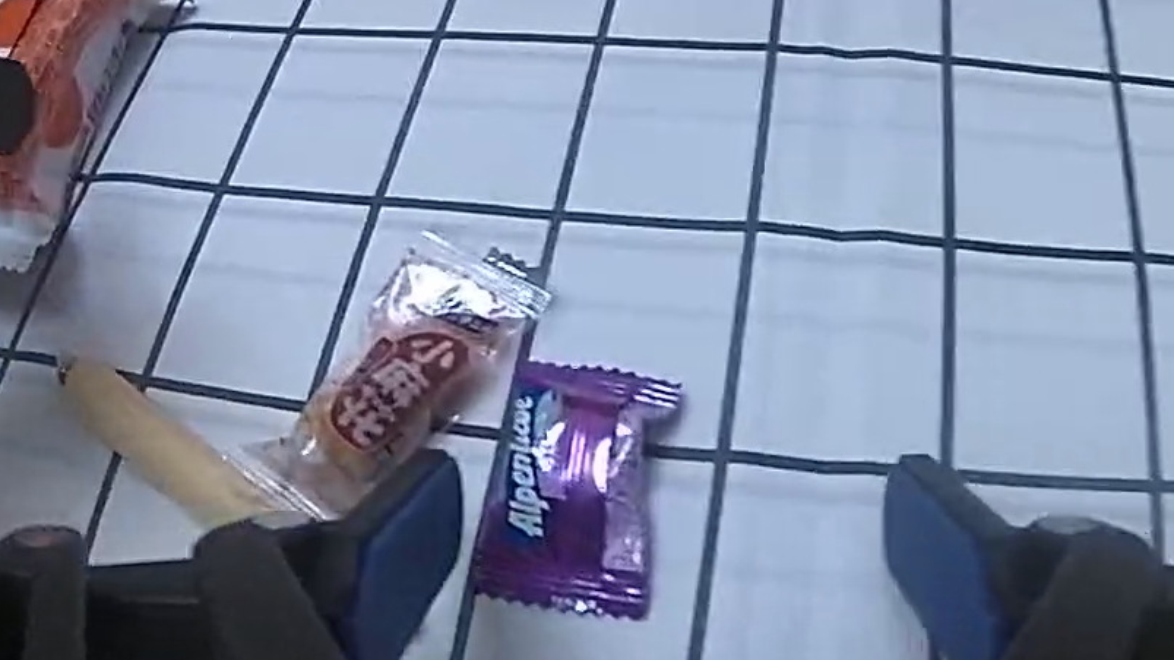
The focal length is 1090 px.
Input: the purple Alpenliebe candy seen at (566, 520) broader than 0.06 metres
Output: no
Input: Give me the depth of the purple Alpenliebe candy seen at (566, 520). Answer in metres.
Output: ~0.169 metres
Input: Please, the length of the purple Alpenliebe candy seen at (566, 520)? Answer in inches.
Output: ~1.6 inches
